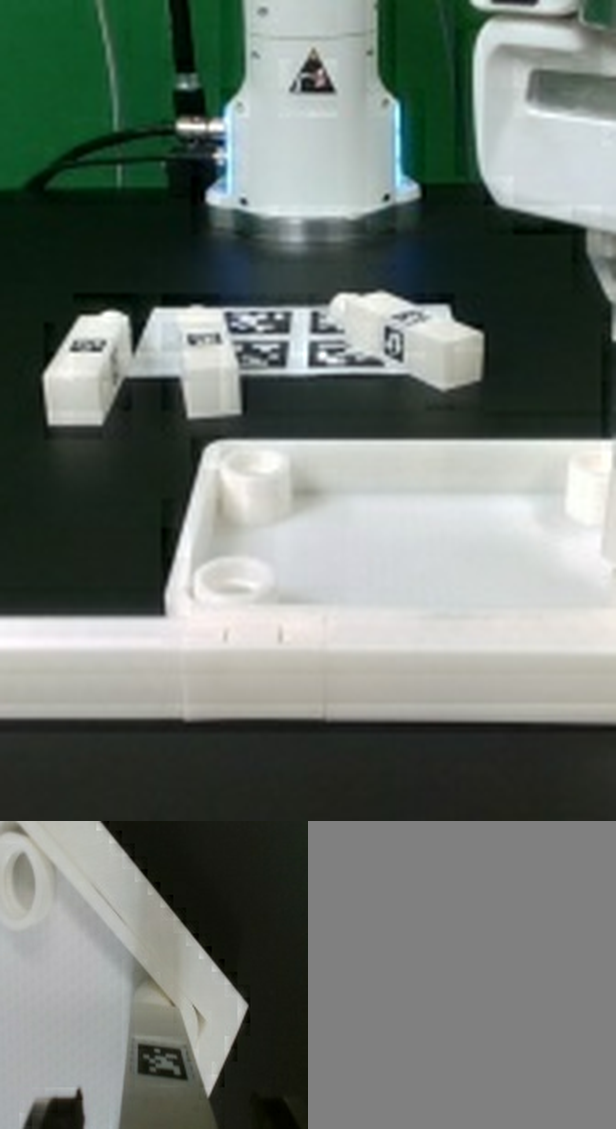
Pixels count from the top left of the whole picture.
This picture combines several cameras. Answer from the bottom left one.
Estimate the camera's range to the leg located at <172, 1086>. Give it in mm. 95 mm
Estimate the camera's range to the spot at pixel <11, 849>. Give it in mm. 154 mm
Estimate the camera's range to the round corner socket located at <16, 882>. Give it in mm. 174 mm
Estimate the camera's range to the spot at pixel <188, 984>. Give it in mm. 165 mm
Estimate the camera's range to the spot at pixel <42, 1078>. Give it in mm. 196 mm
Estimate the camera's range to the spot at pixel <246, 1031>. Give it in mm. 200 mm
